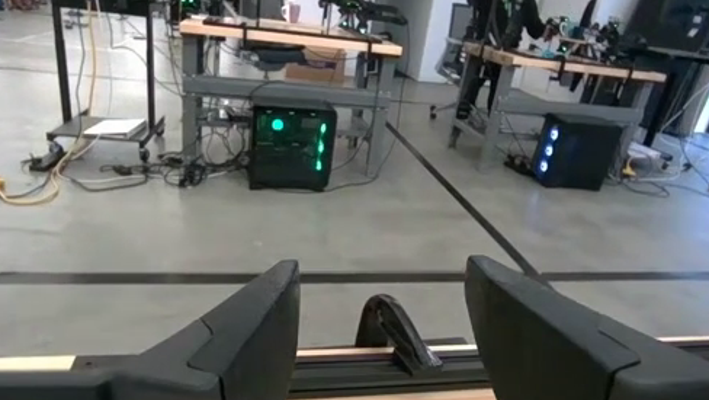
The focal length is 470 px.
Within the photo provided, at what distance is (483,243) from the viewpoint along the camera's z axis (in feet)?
7.95

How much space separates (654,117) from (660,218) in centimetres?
139.6

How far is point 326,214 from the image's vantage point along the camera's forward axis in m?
2.46

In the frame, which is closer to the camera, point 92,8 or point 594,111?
point 92,8

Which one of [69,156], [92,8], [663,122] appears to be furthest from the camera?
[663,122]

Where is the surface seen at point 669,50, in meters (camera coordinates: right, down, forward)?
(2.368, -1.129, 3.599)

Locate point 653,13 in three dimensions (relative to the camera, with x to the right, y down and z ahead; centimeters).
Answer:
(232.8, -145.4, 372.1)

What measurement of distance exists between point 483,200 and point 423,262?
99.2 centimetres

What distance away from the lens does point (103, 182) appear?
2404 mm

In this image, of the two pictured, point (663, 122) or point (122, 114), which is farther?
point (663, 122)

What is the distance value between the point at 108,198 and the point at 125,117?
0.93m

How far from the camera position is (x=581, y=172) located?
331.4 cm

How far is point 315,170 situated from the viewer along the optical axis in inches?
105.34

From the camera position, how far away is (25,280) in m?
1.62

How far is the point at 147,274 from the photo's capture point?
1.77m

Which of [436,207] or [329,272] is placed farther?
[436,207]

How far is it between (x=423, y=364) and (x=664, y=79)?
3.57 metres

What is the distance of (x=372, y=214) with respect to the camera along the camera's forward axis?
2.54 metres

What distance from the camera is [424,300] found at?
6.181 ft

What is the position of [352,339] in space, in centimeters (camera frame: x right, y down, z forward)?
(-1.0, 47.6, 161.1)

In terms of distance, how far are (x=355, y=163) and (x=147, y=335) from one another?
2.00m

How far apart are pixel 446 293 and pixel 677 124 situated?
13.747 ft

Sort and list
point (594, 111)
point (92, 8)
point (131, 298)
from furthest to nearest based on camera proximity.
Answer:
point (594, 111) → point (92, 8) → point (131, 298)
